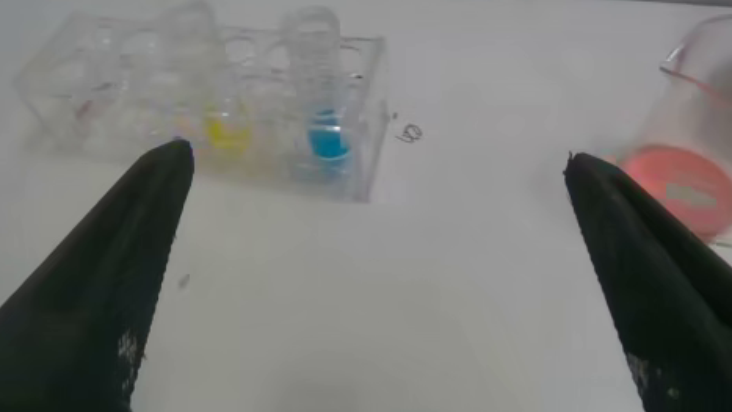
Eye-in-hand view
distance from camera to the container at (724, 118)?
A: 0.119 m
B: 1.105 m
C: 0.526 m
D: 0.250 m
Answer: D: 0.250 m
distance from camera to the blue tube at (318, 102)?
A: 0.154 m
B: 0.079 m
C: 0.301 m
D: 0.040 m
Answer: C: 0.301 m
distance from camera to the point at (49, 278)?
A: 0.163 m
B: 0.113 m
C: 0.078 m
D: 0.236 m
Answer: C: 0.078 m
distance from camera to the point at (441, 90)?
A: 0.402 m
B: 0.581 m
C: 0.193 m
D: 0.278 m
Answer: A: 0.402 m
distance from camera to the point at (199, 372)?
A: 1.807 m
B: 0.283 m
C: 0.525 m
D: 0.974 m
Answer: B: 0.283 m
distance from camera to the point at (224, 354)?
A: 0.288 m
B: 0.534 m
Answer: A: 0.288 m
